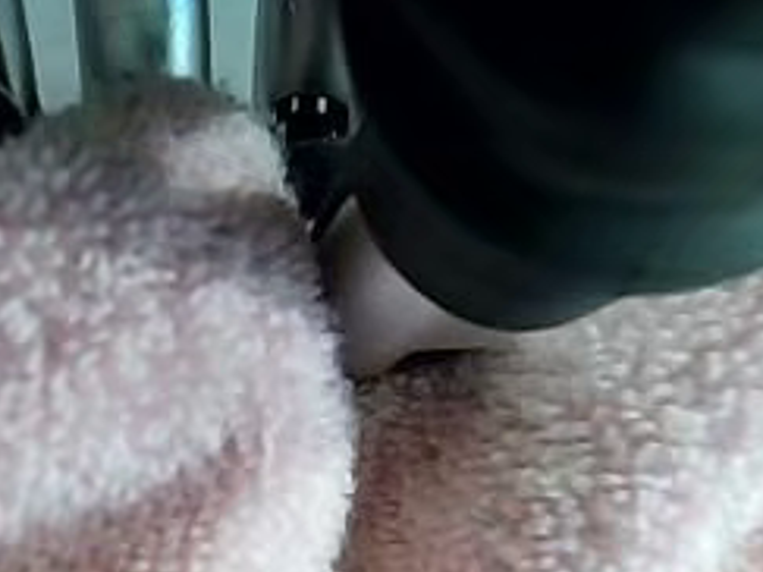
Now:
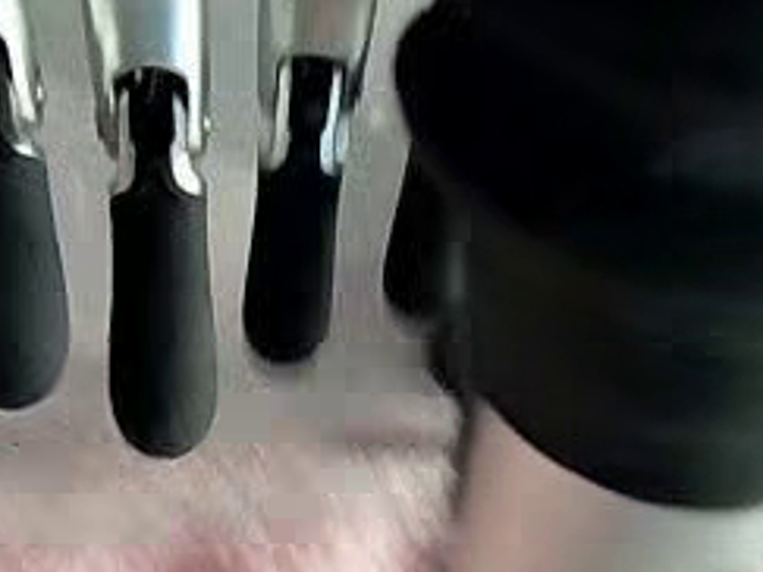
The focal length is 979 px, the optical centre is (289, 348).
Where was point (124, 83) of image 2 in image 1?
moved
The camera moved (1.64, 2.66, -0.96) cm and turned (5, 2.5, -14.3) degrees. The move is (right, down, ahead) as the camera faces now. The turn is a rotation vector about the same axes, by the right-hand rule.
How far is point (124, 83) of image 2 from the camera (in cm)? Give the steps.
Same point in image 1: it moved, so can't triangulate
Depth ≈ 14.5 cm
